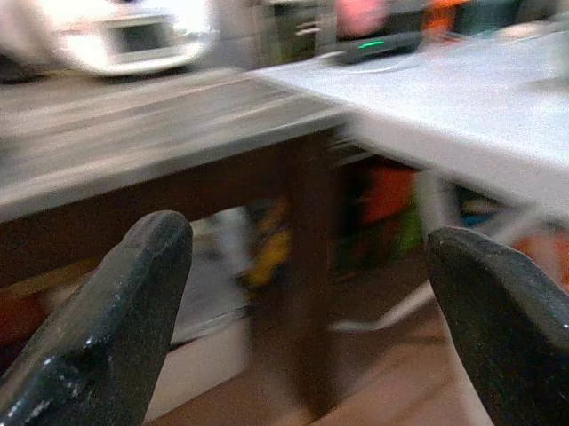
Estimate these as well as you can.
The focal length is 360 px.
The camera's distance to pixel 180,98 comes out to 0.549m.
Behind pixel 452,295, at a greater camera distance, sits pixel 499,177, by 0.227m.
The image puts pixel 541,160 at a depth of 0.282m.
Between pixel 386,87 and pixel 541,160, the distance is 0.265m.
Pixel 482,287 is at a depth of 0.075m.
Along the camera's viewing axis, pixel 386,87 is 0.502m out.
